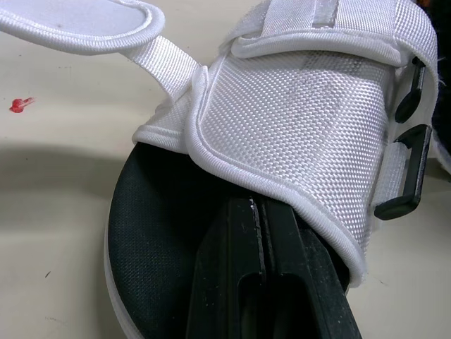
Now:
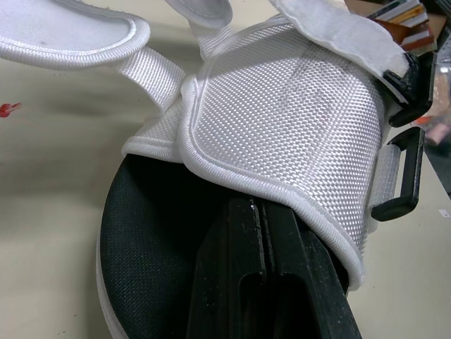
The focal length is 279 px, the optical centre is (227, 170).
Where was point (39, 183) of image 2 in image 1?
[63, 178]
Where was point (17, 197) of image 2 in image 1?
[44, 193]
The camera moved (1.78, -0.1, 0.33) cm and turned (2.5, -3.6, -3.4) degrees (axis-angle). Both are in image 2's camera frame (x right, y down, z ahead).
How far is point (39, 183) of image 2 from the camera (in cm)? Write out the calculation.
Same point in image 1: (63, 178)
Lens distortion: small
Without the rotation = (63, 178) rotated by (-2.5, 3.6, 3.4) degrees = (85, 181)
Disparity in x = 85 − 39 = 46 px
Pixels from centre = 85 − 227 = -142 px
Depth = (focal length × move right − pixels from centre × move ahead) ÷ disparity = (279 × 1.78 − (-142) × 0.33) ÷ 46 = (496.62 − (-46.86)) ÷ 46 = 543.48 ÷ 46 = 11.8 cm
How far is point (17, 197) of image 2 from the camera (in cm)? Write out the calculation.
Same point in image 1: (44, 193)
Lens distortion: small
Without the rotation = (44, 193) rotated by (-2.5, 3.6, 3.4) degrees = (66, 194)
Disparity in x = 66 − 17 = 49 px
Pixels from centre = 66 − 227 = -161 px
Depth = (focal length × move right − pixels from centre × move ahead) ÷ disparity = (279 × 1.78 − (-161) × 0.33) ÷ 49 = (496.62 − (-53.13)) ÷ 49 = 549.75 ÷ 49 = 11.2 cm
